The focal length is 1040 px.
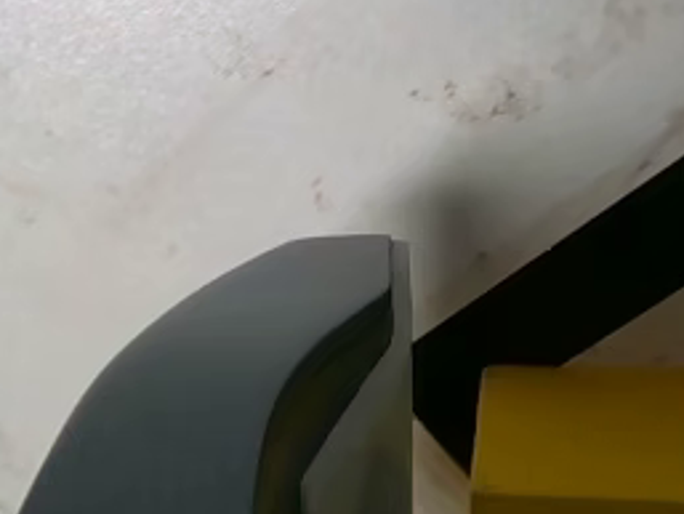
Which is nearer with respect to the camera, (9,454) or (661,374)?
(661,374)

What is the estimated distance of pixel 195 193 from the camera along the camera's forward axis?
0.17 metres

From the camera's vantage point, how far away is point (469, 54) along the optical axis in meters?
0.16

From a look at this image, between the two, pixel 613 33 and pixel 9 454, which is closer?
pixel 613 33

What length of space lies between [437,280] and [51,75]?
70 mm

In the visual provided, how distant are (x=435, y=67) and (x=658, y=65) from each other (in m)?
0.03

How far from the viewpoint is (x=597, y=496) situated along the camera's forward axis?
136 millimetres

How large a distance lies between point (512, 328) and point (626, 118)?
1.55 inches

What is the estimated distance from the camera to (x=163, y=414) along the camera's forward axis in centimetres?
9.0

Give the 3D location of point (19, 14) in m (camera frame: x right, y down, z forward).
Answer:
(-0.050, -0.037, 0.168)

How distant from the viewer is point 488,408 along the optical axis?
6.38 inches

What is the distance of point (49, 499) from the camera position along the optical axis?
83 millimetres

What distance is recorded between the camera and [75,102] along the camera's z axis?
0.564 ft

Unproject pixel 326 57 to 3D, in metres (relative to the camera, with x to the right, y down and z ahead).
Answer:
(-0.002, -0.030, 0.163)

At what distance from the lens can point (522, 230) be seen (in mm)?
169

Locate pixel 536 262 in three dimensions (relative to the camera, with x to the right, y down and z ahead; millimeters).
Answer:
(32, 1, 171)

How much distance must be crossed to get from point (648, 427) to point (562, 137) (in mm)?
46

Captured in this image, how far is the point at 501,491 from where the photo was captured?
0.455 ft
